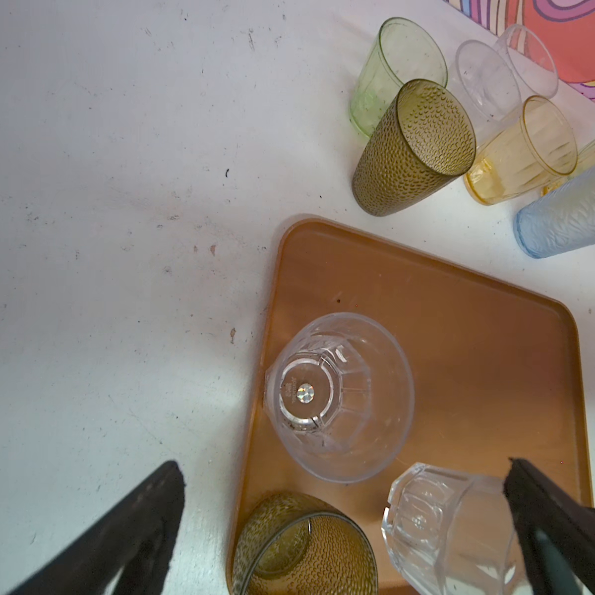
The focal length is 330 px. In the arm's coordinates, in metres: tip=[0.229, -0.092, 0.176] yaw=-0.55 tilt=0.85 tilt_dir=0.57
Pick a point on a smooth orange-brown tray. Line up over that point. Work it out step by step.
Smooth orange-brown tray: at (488, 341)
Going straight down, the gripper lands at: (237, 432)
Offset right in the image ≈ 0.253 m
Offset up in the image ≈ 0.073 m
Image right, in the arm's axes = (cos(yaw), sin(yaw)) = (cos(-0.55), sin(-0.55)) = (0.853, -0.523)
Image up, in the arm's axes = (-sin(yaw), cos(yaw)) = (0.523, 0.853)
Move = offset right × image right + offset up × image up = 0.253 × (0.853, -0.523) + 0.073 × (0.523, 0.853) = (0.254, -0.070) m
Target = tip + move = (0.229, -0.092) + (0.254, -0.070) = (0.483, -0.162) m
Distance to move = √(0.254² + (-0.070)²) = 0.263 m
Lined up before the move (within 0.02 m)? 0.263 ≥ 0.02, so no
